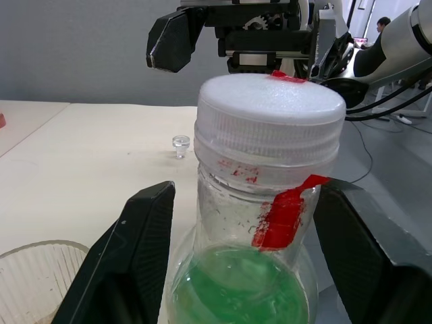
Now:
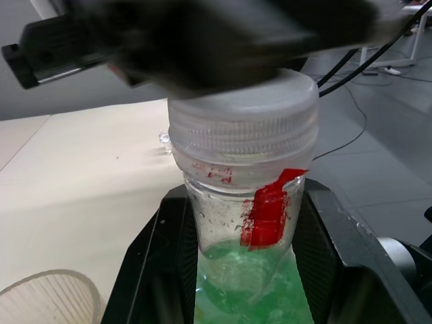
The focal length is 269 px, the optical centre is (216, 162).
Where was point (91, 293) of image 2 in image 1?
hidden
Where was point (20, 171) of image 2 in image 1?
[33, 150]
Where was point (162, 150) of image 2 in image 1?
[172, 153]
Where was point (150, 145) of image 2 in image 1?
[161, 147]
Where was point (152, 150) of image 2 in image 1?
[163, 152]
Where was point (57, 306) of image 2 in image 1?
[56, 277]
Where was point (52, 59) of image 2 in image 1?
moved
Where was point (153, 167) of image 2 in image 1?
[162, 168]
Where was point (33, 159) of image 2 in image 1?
[47, 141]
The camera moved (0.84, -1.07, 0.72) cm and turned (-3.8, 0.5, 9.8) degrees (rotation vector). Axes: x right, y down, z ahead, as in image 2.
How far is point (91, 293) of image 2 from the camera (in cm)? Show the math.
In image 1: hidden, so can't triangulate
Depth ≈ 13.4 cm
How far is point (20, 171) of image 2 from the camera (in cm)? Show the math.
In image 1: (33, 150)
Lens distortion: small
With the camera's turn undone = (33, 150) rotated by (3.8, -0.5, -9.8) degrees = (28, 164)
Disparity in x = 28 − 20 = 8 px, too small to triangulate
Depth ≈ 41.5 cm
